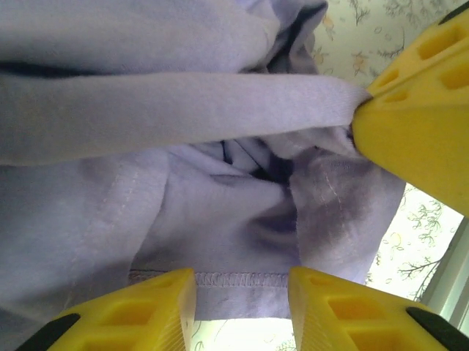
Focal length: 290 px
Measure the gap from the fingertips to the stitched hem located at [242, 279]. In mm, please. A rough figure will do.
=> 42 mm
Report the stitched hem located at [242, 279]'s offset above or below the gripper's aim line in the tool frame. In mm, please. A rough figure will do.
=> down: 30 mm
